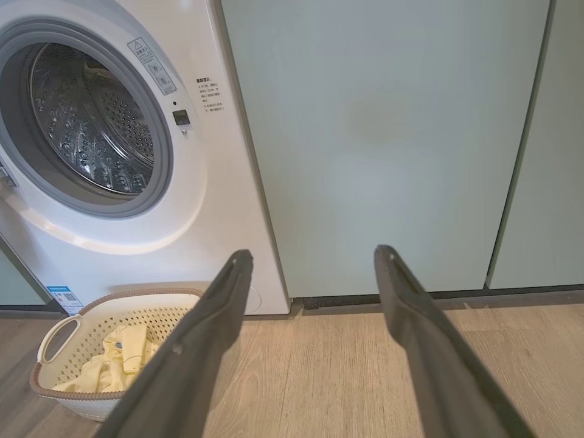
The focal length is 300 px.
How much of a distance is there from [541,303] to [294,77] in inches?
28.63

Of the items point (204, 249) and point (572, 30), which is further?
point (204, 249)

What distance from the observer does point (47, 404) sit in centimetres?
64.7

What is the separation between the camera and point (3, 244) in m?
0.69

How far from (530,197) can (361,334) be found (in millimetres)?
427

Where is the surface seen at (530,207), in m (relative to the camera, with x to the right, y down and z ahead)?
(0.414, -0.021, 0.485)

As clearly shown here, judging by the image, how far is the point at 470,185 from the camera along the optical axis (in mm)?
478

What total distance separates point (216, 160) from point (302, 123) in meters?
0.16

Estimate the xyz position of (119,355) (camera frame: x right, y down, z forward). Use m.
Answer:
(-0.345, 0.274, 0.611)

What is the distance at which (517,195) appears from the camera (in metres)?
0.48

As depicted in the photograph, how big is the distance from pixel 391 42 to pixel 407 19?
0.104ft

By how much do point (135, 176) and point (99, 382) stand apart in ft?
1.27

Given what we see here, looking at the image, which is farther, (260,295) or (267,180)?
(260,295)

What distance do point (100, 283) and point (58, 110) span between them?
15.15 inches

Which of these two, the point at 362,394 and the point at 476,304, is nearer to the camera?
the point at 362,394

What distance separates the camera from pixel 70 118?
561 mm

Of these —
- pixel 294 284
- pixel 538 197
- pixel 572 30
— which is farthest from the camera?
pixel 294 284

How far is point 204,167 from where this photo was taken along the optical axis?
522mm

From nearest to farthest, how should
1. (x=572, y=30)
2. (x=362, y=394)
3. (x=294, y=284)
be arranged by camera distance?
(x=572, y=30) → (x=362, y=394) → (x=294, y=284)

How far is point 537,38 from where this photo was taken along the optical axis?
357 mm

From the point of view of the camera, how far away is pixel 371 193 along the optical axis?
1.656 feet

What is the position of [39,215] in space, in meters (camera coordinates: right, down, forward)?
(-0.528, -0.008, 0.642)

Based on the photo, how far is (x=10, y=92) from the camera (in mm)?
521
